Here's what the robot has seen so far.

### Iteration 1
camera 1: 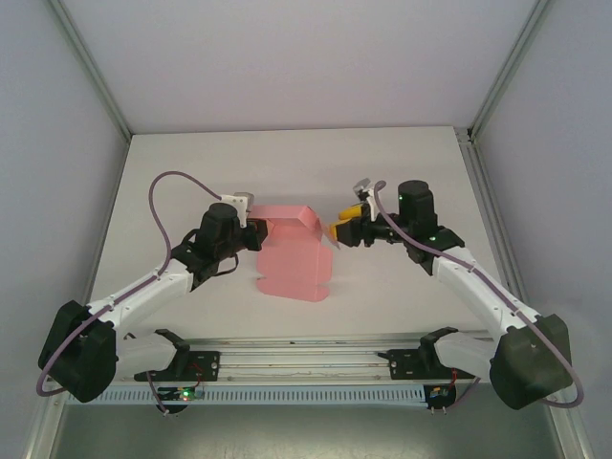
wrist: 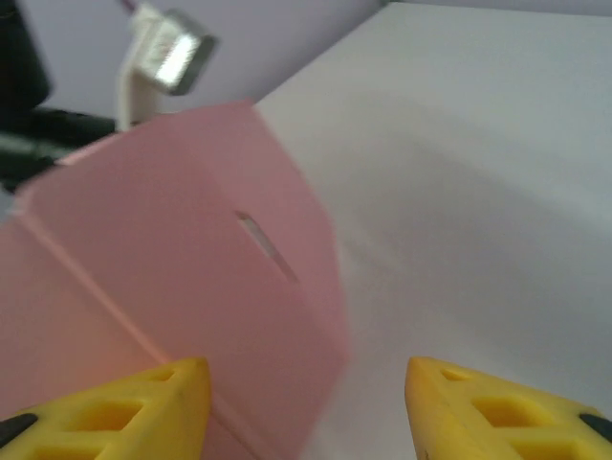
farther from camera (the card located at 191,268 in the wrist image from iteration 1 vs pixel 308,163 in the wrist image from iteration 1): pixel 308,163 in the wrist image from iteration 1
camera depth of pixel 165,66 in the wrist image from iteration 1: 218 mm

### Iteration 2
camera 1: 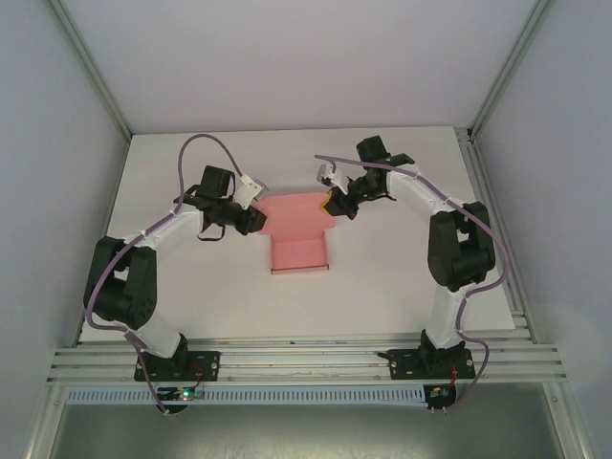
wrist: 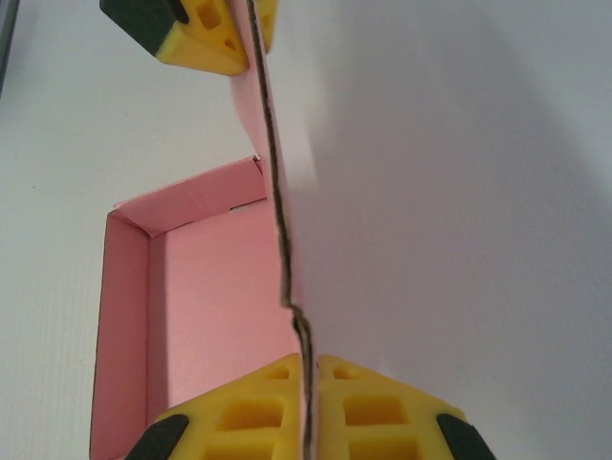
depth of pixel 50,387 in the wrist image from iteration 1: 87 mm
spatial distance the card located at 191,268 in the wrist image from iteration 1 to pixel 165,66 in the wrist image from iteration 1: 163 mm
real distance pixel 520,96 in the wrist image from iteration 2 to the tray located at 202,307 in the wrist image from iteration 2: 253 mm
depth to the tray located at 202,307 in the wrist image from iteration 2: 240 mm
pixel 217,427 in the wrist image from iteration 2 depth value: 62 mm
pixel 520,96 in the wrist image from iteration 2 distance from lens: 248 mm
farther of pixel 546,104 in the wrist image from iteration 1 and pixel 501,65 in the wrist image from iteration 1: pixel 501,65 in the wrist image from iteration 1
